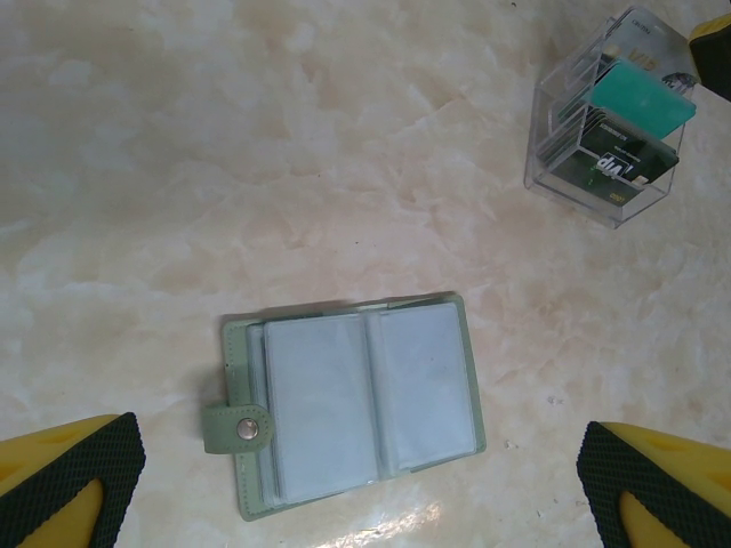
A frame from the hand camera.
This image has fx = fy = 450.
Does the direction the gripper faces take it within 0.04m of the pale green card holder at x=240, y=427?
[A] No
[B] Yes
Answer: A
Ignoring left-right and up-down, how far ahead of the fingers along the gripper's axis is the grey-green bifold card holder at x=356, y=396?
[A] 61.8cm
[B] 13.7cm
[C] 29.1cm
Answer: B
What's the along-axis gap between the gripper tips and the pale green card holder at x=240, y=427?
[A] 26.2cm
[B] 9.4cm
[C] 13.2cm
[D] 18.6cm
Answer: B
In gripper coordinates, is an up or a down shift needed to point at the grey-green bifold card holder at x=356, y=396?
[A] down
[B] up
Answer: A
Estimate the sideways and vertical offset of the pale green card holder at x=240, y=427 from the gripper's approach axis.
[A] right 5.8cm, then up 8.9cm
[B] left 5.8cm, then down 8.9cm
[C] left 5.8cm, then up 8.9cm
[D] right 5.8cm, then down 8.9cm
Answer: B
